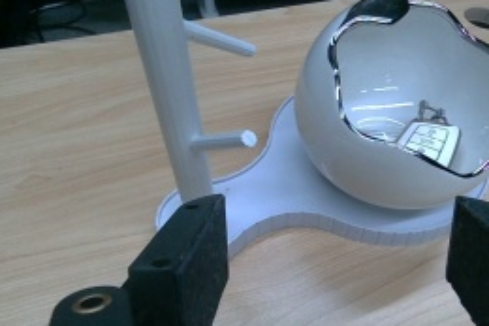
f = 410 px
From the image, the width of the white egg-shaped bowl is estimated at 0.122 m.
